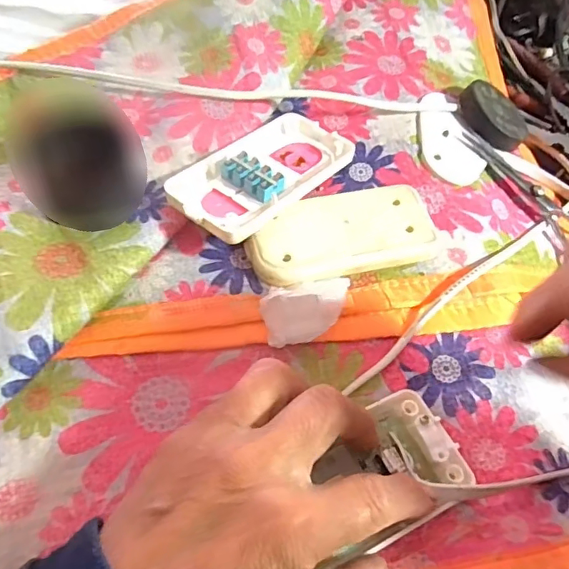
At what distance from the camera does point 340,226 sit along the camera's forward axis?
1.019ft

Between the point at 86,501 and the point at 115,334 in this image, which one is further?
the point at 115,334

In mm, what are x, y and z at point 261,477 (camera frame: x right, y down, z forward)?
(-9, 72, 188)

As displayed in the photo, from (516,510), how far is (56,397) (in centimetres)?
23.8

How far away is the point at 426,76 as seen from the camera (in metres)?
0.395

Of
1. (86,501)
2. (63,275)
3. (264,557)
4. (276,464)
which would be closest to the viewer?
(264,557)

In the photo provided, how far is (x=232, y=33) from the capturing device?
36.2cm

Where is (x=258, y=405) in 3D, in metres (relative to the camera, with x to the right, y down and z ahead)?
(-0.011, 0.052, 0.215)

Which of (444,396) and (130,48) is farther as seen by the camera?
(130,48)

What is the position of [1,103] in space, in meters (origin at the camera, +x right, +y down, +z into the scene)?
(-0.189, -0.120, 0.340)

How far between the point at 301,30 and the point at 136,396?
28.9cm

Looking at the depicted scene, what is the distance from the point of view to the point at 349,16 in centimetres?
42.8

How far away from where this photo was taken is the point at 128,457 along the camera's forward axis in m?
0.250

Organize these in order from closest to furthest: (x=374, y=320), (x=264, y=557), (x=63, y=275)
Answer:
(x=264, y=557)
(x=63, y=275)
(x=374, y=320)

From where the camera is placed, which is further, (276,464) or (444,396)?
(444,396)

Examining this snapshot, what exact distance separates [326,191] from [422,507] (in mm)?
206

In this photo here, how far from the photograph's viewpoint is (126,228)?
11.67 inches

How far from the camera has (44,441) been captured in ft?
0.821

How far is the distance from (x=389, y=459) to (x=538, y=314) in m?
0.107

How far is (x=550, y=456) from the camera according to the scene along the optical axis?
264mm

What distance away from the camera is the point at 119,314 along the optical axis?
11.00 inches

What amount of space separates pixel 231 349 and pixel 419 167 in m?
0.183

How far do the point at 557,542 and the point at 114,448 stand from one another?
8.54 inches
